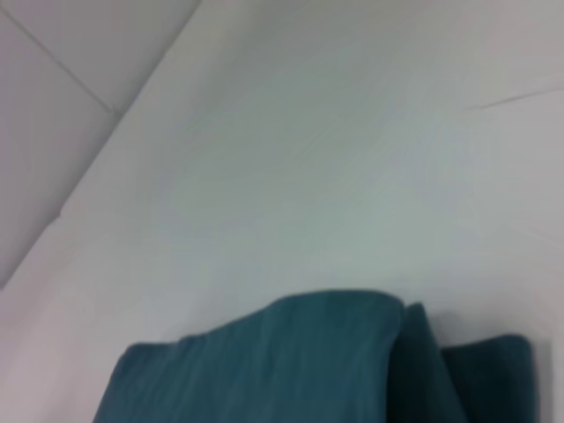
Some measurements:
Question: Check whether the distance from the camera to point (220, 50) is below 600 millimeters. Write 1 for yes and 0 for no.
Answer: 0

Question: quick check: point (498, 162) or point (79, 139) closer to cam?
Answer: point (498, 162)

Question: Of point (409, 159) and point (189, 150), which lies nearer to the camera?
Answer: That would be point (409, 159).

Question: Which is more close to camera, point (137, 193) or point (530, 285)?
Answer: The nearer one is point (530, 285).

